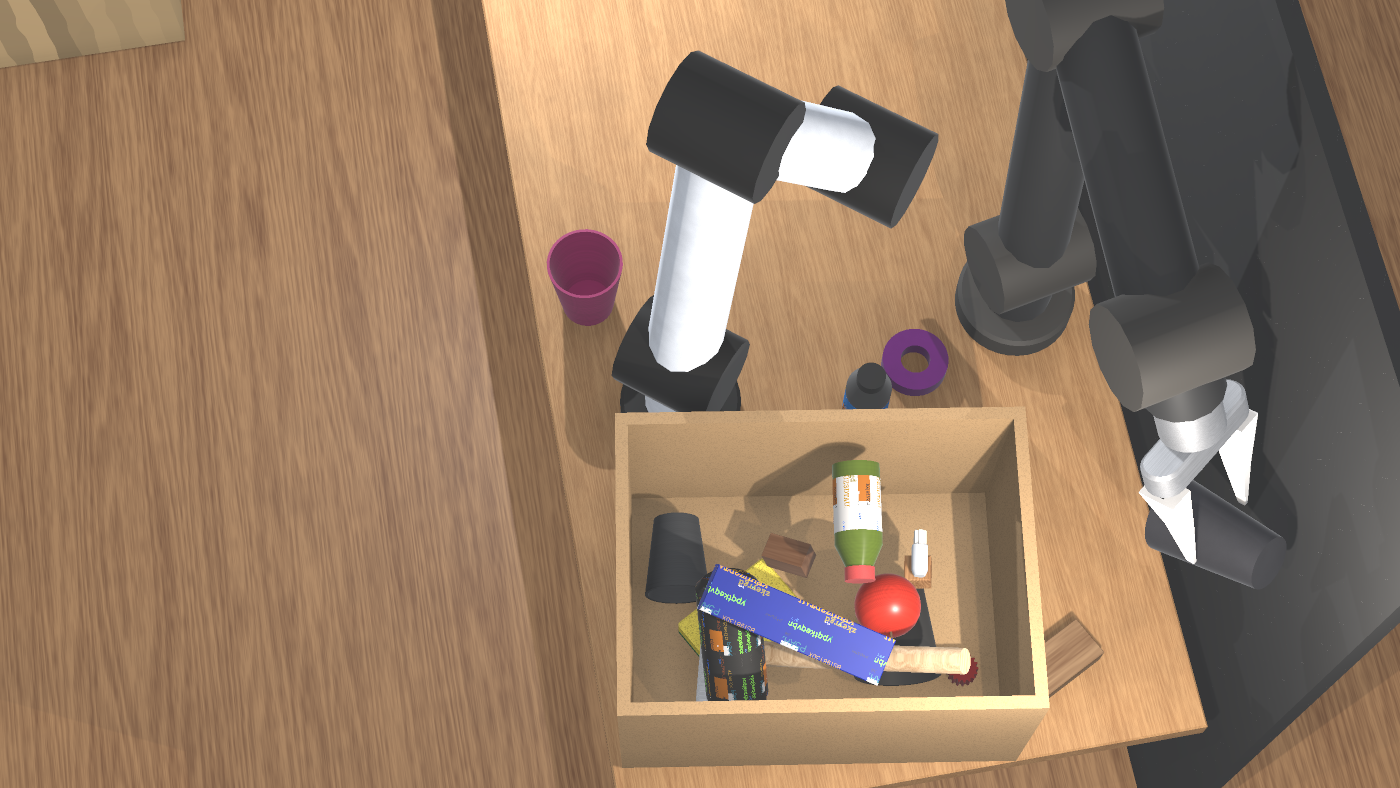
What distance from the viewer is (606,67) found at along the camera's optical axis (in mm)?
2572

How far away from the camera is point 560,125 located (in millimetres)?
2543

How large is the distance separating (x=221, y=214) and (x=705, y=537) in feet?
3.838

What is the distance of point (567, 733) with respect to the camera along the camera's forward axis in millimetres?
2932

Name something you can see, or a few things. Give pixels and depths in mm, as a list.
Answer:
- block (788,555): 2286 mm
- box (796,624): 2111 mm

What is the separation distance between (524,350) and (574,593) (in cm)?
36.2

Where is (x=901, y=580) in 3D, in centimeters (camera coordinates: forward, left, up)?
(220.0, -19.8, -18.3)

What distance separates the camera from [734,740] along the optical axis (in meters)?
2.166

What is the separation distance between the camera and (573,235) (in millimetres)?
2384

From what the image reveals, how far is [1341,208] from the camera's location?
188.2 centimetres

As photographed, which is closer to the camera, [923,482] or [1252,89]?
[1252,89]

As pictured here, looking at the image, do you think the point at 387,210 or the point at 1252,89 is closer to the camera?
the point at 1252,89

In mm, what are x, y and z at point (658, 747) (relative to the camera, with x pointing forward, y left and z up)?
(2187, 41, -345)

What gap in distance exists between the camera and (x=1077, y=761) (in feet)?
9.599

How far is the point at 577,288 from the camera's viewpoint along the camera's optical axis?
8.080 feet

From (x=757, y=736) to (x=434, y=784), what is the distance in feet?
2.856

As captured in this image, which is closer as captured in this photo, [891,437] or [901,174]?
[901,174]

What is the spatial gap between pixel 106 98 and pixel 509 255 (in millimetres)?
648
